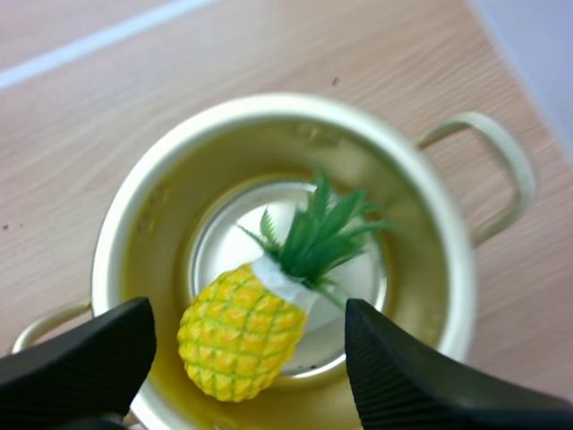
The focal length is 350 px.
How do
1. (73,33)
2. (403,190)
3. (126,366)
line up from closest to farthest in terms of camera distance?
1. (126,366)
2. (403,190)
3. (73,33)

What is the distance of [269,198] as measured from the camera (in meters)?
0.220

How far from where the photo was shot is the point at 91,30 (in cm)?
25.7

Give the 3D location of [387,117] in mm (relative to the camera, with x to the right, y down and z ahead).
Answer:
(67, -69, 236)

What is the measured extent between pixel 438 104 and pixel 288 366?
19.7cm

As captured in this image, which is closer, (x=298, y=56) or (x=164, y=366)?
(x=164, y=366)

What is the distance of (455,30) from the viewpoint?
24.7 centimetres

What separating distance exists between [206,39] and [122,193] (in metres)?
0.153

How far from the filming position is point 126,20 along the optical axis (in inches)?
10.15

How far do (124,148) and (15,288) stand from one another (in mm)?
114

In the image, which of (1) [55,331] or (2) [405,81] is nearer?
(1) [55,331]

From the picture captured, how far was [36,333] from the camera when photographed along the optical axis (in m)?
0.213

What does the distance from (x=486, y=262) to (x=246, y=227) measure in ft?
0.497

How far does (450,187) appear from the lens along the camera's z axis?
0.225 m

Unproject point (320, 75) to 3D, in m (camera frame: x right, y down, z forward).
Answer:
(0.022, -0.101, 0.244)

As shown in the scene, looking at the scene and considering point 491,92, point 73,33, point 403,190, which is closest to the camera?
point 403,190

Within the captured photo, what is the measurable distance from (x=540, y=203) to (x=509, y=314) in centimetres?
7.4

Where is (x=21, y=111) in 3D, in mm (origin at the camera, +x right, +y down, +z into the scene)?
(-190, -76, 245)

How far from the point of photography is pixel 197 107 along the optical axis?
243 mm

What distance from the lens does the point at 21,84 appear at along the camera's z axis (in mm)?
249

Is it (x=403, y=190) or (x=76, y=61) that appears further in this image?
(x=76, y=61)

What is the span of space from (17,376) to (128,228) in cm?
10.2

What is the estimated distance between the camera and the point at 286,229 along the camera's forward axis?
219 millimetres
